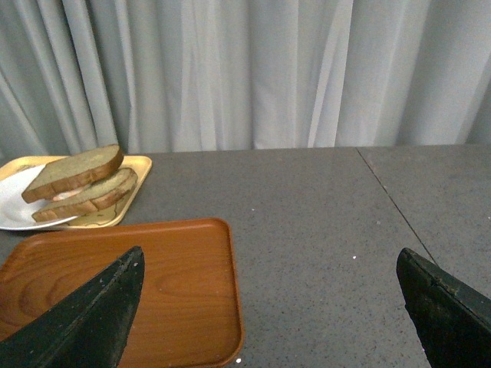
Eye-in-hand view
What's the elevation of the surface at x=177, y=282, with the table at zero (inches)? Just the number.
0.0
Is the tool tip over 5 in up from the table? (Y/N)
Y
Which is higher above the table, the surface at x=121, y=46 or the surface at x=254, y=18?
surface at x=254, y=18
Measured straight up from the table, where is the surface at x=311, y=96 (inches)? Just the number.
4.9
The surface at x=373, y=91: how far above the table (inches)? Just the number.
5.4
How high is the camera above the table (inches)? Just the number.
12.4
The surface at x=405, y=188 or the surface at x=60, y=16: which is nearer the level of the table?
surface at x=405, y=188
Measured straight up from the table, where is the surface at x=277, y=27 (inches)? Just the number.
10.0
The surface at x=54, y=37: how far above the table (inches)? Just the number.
9.5
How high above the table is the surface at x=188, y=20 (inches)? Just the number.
10.5
